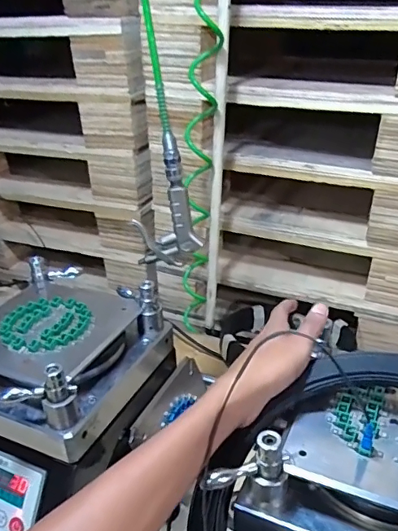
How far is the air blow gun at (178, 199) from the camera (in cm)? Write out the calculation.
Endpoints: (163, 131), (195, 252)
True size ≈ 16.7 cm
Size in the image = √((195 - 163)² + (252 - 131)²) = 125 px
Focal length ≈ 480 px
Distance = focal length × true size / size in the image = 480 × 16.7 / 125 = 64.1 cm
